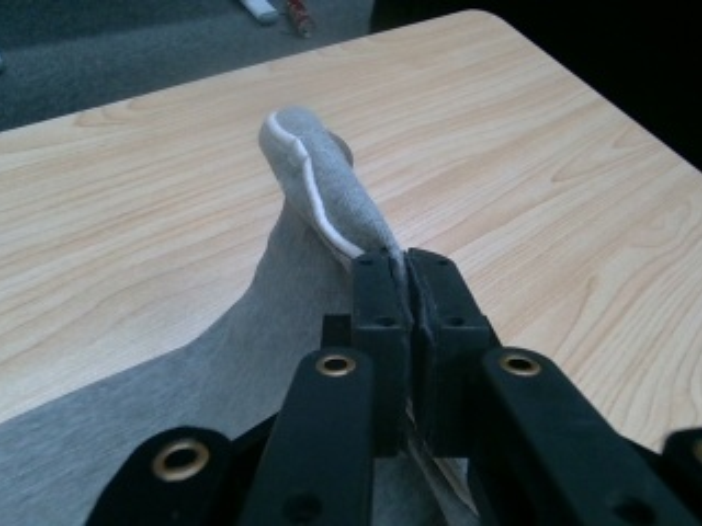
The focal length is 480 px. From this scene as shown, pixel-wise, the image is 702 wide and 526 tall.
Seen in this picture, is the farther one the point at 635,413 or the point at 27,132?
the point at 27,132

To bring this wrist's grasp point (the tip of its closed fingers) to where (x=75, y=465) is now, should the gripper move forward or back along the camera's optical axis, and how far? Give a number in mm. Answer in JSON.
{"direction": "forward", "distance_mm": 55}

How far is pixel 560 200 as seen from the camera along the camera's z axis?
29.7cm

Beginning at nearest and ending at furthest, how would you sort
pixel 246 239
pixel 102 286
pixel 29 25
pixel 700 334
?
pixel 102 286 < pixel 246 239 < pixel 700 334 < pixel 29 25

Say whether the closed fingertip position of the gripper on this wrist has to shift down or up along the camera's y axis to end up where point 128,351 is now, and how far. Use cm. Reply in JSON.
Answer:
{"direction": "down", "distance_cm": 2.9}

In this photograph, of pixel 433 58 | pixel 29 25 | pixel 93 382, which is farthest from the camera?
pixel 29 25

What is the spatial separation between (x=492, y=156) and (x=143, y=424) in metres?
0.250

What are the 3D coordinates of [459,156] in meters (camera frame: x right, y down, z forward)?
(0.069, -0.067, 0.302)

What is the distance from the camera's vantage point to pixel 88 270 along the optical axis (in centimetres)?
21.1

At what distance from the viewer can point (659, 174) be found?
333mm

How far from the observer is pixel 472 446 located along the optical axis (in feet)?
0.262

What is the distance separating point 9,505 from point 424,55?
354 mm

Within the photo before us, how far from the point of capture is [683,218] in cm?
31.1

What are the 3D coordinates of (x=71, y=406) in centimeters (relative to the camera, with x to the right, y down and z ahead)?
(-10.6, 5.4, 17.9)

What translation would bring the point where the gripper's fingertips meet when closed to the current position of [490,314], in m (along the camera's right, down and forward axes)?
(0.060, 0.018, 0.126)

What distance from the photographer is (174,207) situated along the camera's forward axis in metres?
0.238

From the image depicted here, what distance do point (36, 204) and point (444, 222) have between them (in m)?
0.206

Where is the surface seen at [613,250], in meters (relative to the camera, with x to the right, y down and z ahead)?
(0.156, -0.007, 0.281)

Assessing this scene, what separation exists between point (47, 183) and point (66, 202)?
0.054ft

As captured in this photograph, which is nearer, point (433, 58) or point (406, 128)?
point (406, 128)

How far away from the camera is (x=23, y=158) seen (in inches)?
9.32

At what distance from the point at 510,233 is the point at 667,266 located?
0.101 metres

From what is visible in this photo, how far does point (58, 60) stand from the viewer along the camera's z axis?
3.893ft

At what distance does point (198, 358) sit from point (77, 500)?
6.3cm

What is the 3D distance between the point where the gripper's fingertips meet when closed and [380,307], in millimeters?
29

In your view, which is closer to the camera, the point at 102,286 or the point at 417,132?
the point at 102,286

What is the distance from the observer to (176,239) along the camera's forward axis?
229mm
